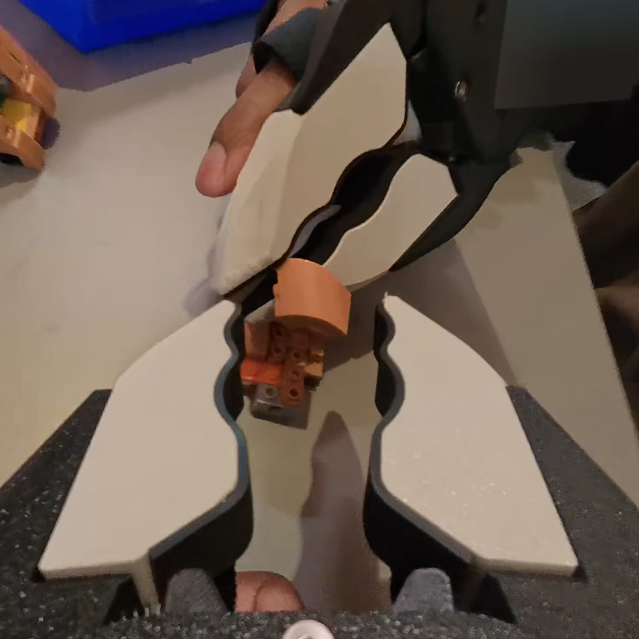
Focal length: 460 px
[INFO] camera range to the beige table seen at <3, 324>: 6.2 in.
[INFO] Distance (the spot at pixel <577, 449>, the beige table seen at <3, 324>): 6.9 in.
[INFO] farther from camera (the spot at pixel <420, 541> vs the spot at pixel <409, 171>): The spot at pixel <409, 171>.
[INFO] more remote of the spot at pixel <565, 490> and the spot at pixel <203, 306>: The spot at pixel <203, 306>.
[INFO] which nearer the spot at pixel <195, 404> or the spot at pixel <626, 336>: The spot at pixel <195, 404>.
